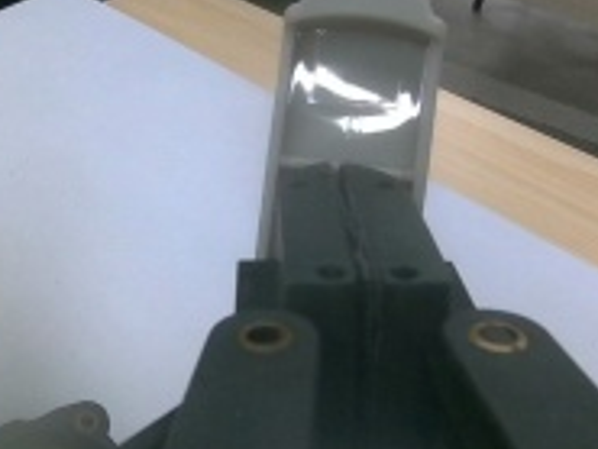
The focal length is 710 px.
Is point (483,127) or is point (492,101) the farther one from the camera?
point (492,101)
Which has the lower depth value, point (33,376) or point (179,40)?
point (33,376)
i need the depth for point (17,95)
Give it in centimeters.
38.1
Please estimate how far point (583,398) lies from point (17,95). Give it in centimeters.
37.6
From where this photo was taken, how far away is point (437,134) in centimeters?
40.5
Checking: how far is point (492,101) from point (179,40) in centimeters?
120.6
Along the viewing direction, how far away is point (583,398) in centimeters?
6.3
